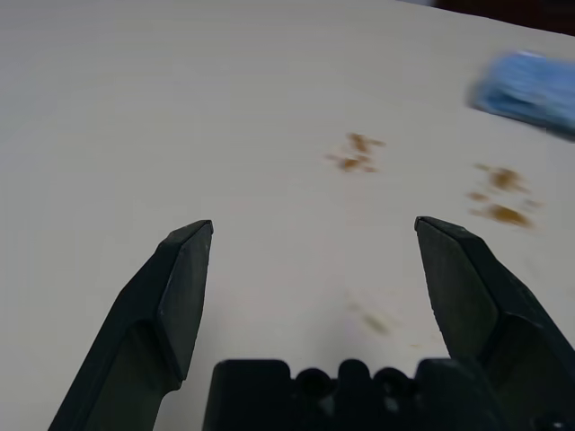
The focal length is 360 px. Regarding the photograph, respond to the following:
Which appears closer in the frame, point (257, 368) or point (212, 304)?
point (257, 368)

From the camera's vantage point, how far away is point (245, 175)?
0.936 ft

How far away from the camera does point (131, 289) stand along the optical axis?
0.084m

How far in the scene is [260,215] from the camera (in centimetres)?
25.3

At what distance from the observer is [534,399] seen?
0.070 m

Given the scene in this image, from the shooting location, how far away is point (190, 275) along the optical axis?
0.101 meters

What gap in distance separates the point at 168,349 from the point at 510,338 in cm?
7.6

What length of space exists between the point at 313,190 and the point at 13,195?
8.43 inches

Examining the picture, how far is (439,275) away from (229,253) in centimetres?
14.5

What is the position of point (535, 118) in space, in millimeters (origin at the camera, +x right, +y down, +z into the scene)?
(263, -105, 378)

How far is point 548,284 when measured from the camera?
0.740 ft

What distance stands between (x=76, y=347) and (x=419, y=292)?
18.8 cm

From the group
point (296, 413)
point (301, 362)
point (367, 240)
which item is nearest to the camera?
point (296, 413)

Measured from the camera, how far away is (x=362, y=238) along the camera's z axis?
0.244 m

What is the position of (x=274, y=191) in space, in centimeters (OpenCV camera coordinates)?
(-1.1, -1.9, 27.3)

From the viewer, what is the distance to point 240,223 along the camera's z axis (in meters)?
0.245

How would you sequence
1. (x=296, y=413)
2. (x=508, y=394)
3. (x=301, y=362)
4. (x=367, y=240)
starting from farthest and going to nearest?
1. (x=367, y=240)
2. (x=301, y=362)
3. (x=508, y=394)
4. (x=296, y=413)

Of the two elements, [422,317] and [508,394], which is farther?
[422,317]

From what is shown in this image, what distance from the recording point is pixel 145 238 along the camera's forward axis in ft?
0.746

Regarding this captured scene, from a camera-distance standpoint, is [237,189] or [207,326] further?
[237,189]

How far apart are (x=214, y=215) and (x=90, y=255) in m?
0.080

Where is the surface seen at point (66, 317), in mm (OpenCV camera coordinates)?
(-116, 53, 182)
